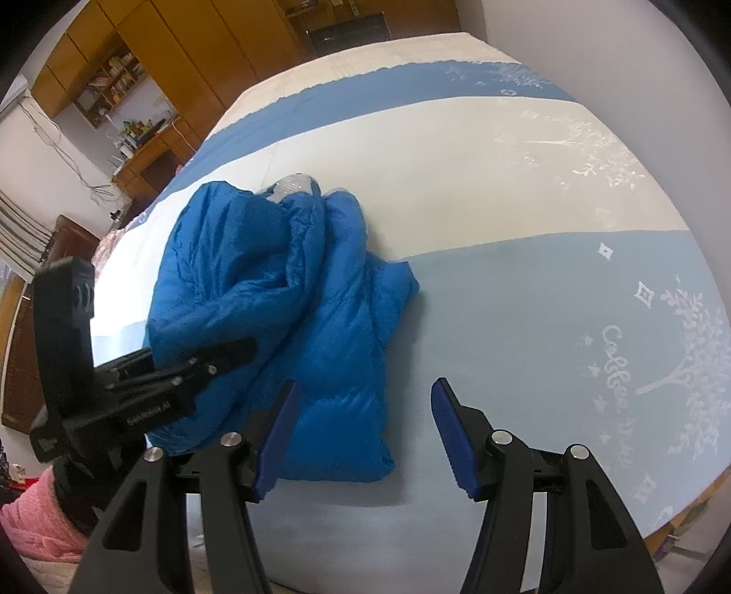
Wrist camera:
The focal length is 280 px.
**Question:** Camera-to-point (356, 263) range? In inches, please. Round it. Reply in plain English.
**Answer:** 9 in.

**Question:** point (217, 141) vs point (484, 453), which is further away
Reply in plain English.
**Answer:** It's point (217, 141).

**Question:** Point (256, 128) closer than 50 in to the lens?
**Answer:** Yep

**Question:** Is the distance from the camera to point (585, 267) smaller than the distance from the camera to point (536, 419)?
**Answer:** Nope

